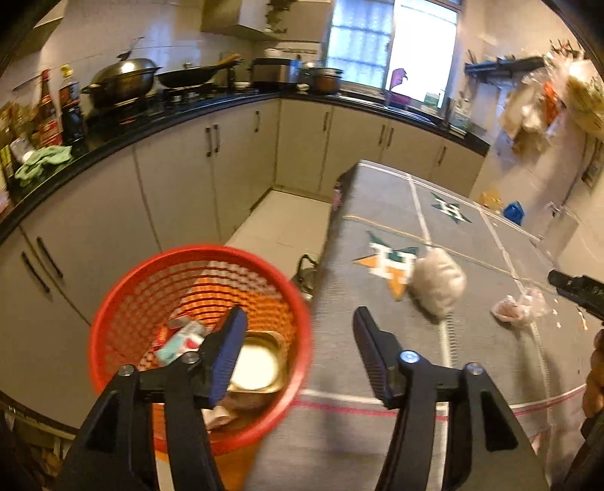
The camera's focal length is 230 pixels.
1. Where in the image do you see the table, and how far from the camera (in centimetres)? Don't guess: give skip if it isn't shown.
(377, 434), 12 cm
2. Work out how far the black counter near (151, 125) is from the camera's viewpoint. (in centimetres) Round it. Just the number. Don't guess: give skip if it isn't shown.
51
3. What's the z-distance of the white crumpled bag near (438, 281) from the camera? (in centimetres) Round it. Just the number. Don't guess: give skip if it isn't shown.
20
